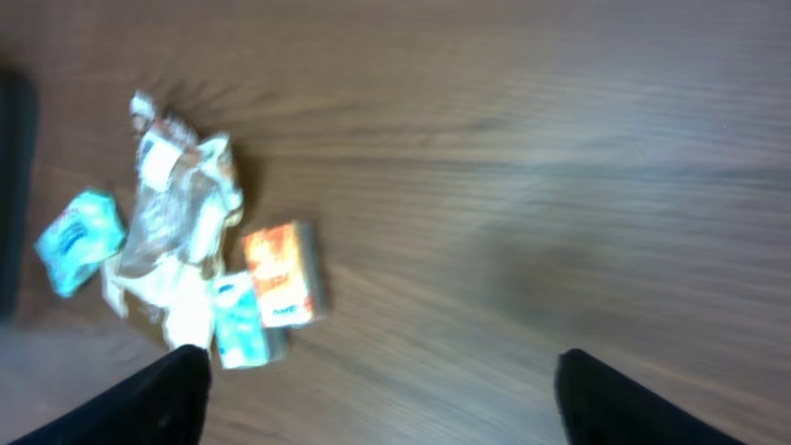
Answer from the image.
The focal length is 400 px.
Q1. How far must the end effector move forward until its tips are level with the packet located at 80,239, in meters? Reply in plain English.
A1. The approach-axis offset between the TCP and the packet located at 80,239 is 0.282 meters.

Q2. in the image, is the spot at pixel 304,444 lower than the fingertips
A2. Yes.

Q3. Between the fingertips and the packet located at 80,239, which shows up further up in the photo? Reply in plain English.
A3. The packet located at 80,239 is further up in the photo.

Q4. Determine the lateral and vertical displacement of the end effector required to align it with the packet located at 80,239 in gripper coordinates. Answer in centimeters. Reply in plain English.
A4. In the gripper's own frame, pointing the fingers straight at the packet located at 80,239 calls for a shift of 31.6 centimeters left and 11.2 centimeters down.

